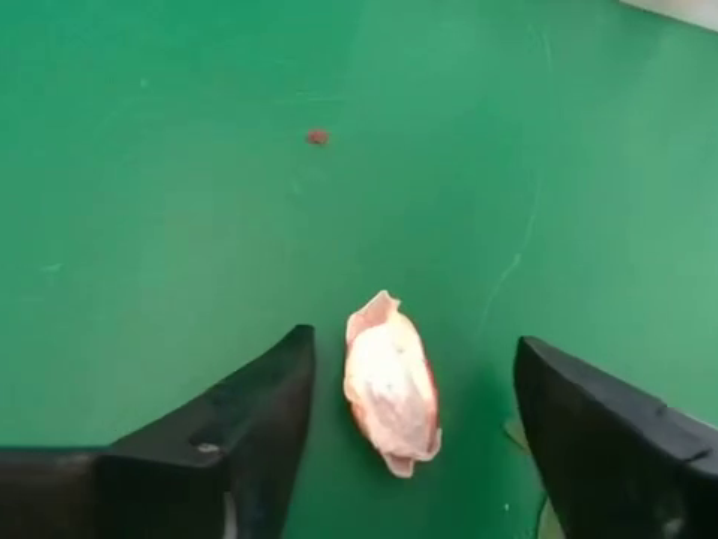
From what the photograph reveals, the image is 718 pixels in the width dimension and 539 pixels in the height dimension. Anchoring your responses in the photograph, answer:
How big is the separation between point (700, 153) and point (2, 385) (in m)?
0.189

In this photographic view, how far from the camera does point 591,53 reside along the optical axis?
0.156 meters

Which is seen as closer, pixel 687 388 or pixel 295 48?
pixel 687 388

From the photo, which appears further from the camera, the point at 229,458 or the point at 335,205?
the point at 335,205

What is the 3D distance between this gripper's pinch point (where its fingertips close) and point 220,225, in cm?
5.2

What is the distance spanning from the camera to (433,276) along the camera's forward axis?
0.375 feet

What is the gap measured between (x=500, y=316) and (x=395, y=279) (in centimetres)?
2.6

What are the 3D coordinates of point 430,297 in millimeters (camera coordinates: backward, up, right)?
(-112, -6, 16)

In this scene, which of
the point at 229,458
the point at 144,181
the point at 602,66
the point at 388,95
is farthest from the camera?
the point at 602,66

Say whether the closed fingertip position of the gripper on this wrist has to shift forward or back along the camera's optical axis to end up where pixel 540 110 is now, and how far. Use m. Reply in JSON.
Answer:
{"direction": "forward", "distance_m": 0.033}

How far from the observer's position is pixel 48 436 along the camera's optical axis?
88mm

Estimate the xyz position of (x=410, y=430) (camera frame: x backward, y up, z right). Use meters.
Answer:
(-0.089, -0.030, 0.010)

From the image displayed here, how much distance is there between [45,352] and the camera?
93 mm

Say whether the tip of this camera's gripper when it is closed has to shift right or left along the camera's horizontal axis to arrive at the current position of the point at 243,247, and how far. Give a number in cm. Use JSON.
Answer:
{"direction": "left", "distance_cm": 3.6}

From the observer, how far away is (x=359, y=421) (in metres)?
0.090

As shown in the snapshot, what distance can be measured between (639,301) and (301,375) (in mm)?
88

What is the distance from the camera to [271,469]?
79 millimetres

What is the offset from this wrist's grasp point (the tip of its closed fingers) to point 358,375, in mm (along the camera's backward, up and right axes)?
(19, 1, -11)

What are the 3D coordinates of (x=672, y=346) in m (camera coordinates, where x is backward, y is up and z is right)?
(-0.118, -0.019, 0.077)

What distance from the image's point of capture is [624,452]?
0.066 metres

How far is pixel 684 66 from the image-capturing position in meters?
0.162

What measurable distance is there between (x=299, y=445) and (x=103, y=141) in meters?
0.083

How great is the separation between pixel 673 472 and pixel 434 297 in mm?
61

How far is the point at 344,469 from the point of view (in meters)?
0.095

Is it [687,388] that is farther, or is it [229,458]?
[687,388]

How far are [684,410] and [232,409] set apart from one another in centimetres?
10.4

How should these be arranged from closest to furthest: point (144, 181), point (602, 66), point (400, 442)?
point (400, 442) < point (144, 181) < point (602, 66)
